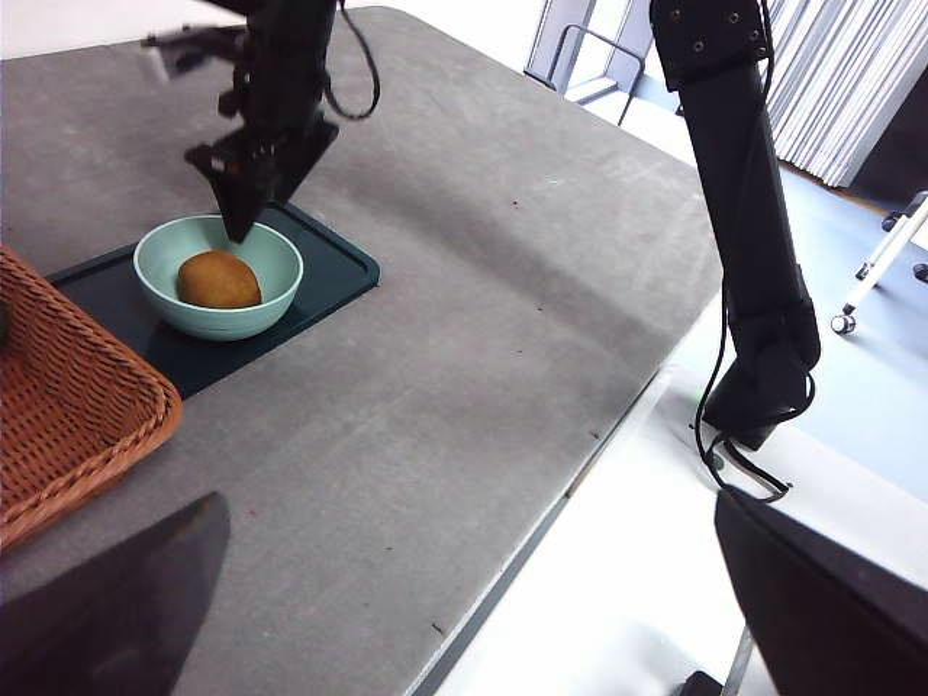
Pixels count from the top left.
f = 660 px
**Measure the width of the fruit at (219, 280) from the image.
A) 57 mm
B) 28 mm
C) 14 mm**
A

